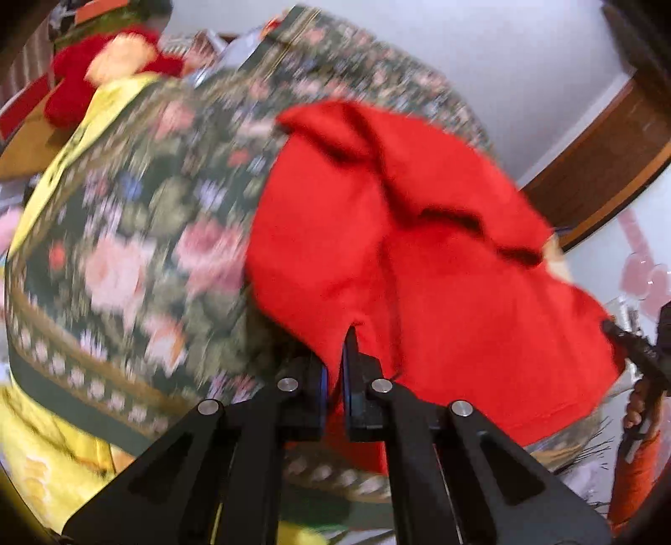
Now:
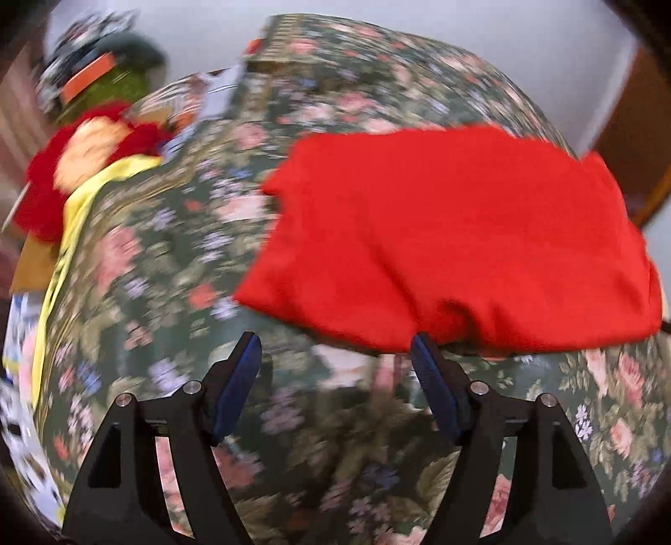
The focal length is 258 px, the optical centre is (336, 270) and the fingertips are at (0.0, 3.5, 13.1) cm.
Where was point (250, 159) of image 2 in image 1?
[258, 104]
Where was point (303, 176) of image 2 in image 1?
[322, 117]
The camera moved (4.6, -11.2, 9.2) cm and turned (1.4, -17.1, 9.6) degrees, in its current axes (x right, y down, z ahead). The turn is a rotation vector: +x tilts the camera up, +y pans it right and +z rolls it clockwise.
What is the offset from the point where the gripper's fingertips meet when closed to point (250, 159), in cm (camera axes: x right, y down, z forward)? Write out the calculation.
In image 1: (258, 104)
Lens distortion: too large to triangulate
Depth ~ 29.8 cm
Right of the camera ~ -11.1 cm
Down from the camera ~ -14.4 cm
From the fingertips = (right, down, depth) - fingertips = (-11.1, -14.4, 29.8) - (0.0, 3.5, 13.1) = (-11.1, -17.9, 16.7) cm
Between the fingers? no
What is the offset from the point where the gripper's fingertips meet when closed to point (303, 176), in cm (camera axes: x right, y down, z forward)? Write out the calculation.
In image 1: (322, 117)
Lens distortion: too large to triangulate
Depth ~ 19.0 cm
Right of the camera ~ -2.5 cm
Down from the camera ~ -7.3 cm
From the fingertips = (right, down, depth) - fingertips = (-2.5, -7.3, 19.0) - (0.0, 3.5, 13.1) = (-2.5, -10.8, 5.9) cm
Between the fingers? no
